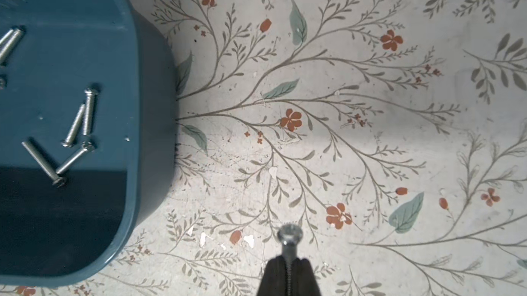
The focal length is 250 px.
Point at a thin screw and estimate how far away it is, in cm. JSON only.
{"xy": [67, 142], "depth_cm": 19.5}
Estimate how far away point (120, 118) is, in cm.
19.8
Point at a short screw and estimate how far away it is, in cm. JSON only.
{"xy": [90, 90], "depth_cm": 19.3}
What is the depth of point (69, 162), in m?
0.197
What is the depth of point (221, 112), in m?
0.195
